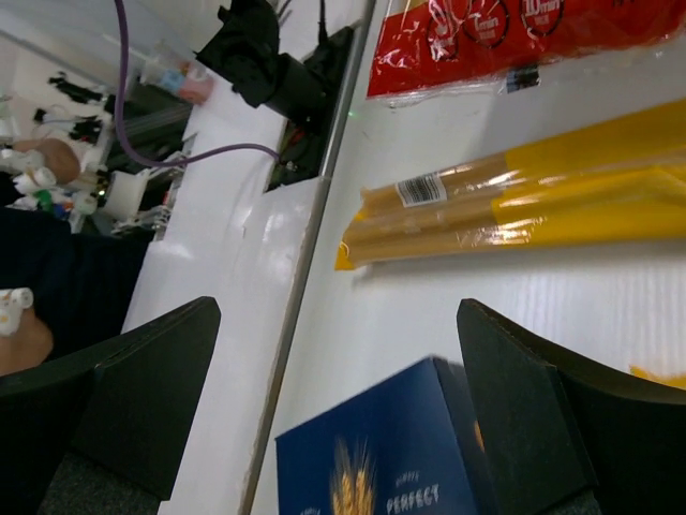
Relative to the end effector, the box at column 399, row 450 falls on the right.
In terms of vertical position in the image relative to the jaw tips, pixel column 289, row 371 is further down.
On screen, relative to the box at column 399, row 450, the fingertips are higher.
